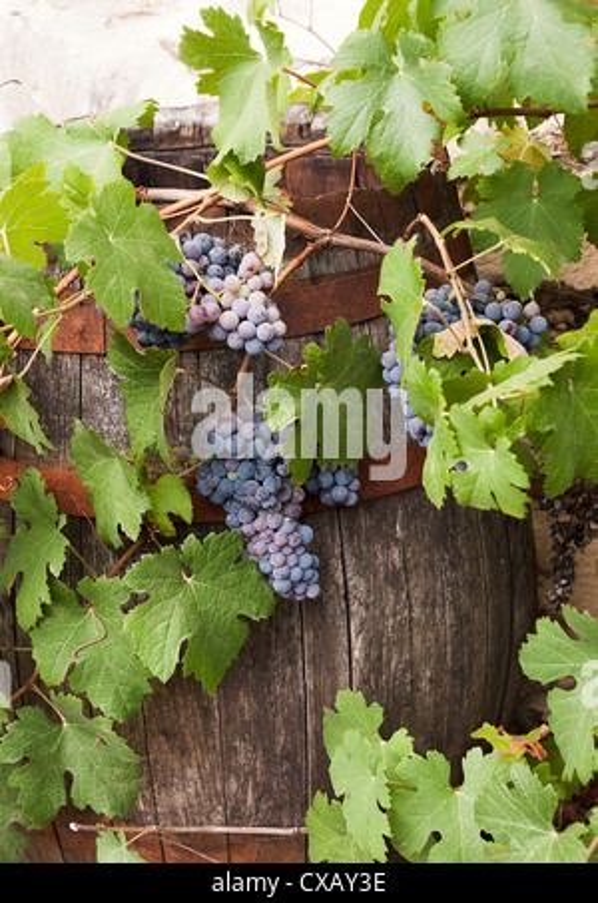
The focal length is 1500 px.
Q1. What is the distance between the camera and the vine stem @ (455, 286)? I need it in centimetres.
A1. 115.4 centimetres

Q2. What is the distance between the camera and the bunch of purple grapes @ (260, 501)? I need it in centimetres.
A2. 119.2 centimetres

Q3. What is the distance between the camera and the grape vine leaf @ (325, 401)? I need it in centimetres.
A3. 117.0 centimetres

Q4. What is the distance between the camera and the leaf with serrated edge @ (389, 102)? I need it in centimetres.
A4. 108.5 centimetres

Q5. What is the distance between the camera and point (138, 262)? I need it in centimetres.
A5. 109.4 centimetres

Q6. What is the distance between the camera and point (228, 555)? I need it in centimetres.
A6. 118.7 centimetres

